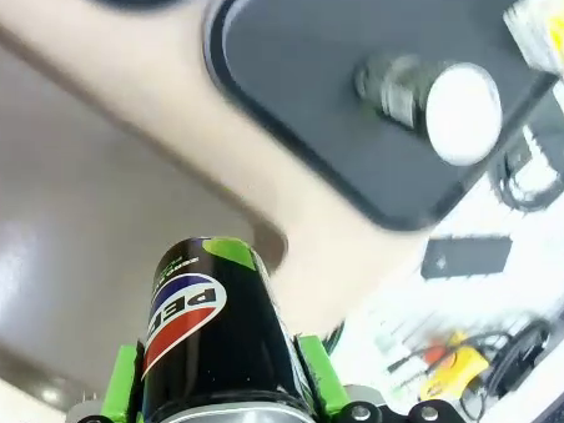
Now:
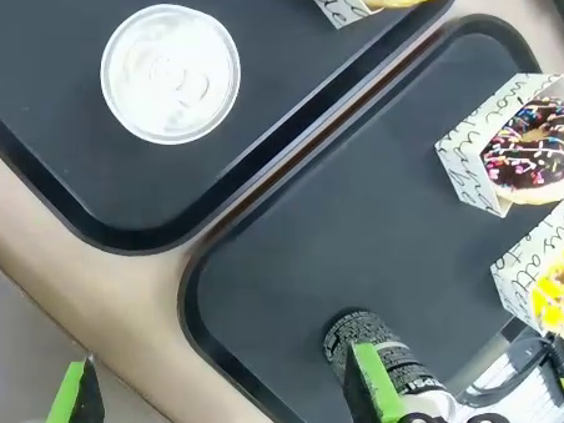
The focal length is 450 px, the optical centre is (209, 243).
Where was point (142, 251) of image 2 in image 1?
[161, 7]
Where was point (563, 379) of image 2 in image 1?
out of view
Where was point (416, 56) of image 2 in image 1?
out of view
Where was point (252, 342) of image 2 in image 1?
[283, 91]
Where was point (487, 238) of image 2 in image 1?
out of view
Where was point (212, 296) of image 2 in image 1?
[236, 45]
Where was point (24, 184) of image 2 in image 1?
out of view
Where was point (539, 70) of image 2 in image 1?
out of view
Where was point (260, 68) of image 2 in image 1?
out of view
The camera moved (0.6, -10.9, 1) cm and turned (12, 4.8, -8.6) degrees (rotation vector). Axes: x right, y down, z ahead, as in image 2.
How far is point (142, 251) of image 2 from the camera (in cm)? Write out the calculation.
In image 1: (161, 7)
Lens distortion: too large to triangulate
Depth by eye ≈ 29.0 cm
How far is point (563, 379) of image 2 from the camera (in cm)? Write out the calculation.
In image 1: out of view, so can't triangulate
Depth by eye ≈ 55.4 cm
